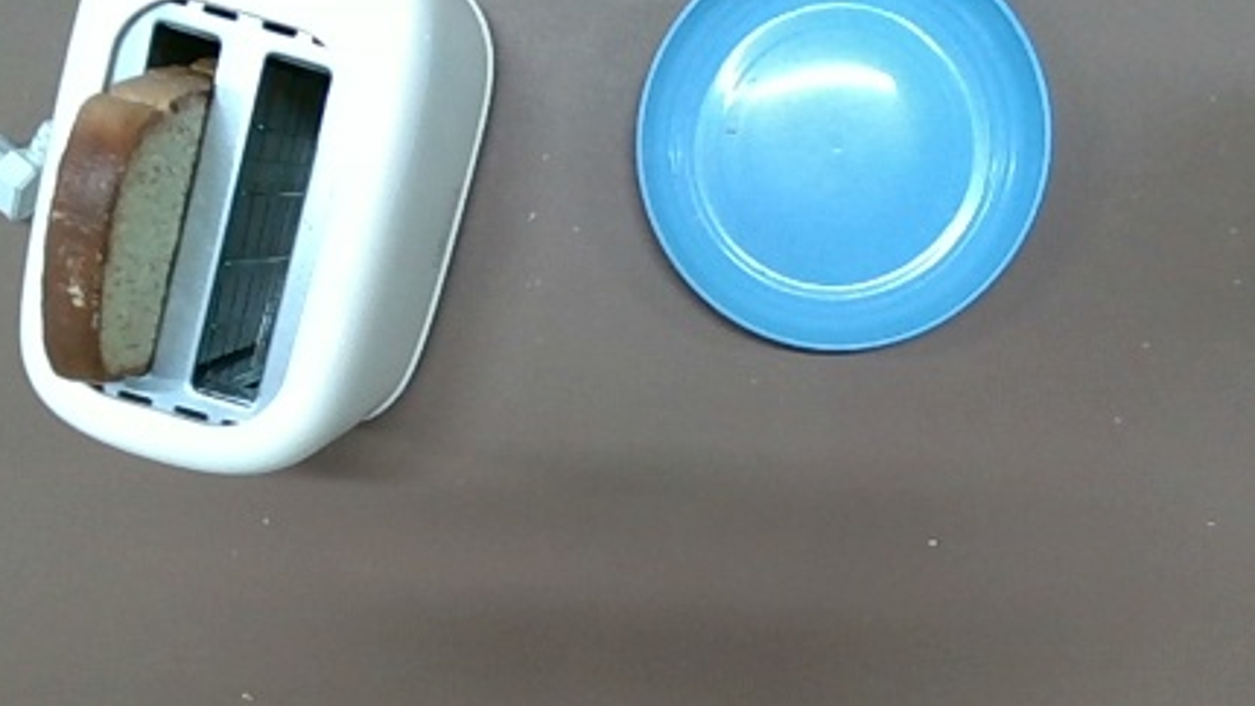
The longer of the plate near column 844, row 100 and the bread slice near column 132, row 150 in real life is the plate.
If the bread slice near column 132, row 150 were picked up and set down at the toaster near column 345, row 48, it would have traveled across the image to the right.
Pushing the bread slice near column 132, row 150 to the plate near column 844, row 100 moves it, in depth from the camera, farther
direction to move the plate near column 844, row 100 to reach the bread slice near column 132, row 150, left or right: left
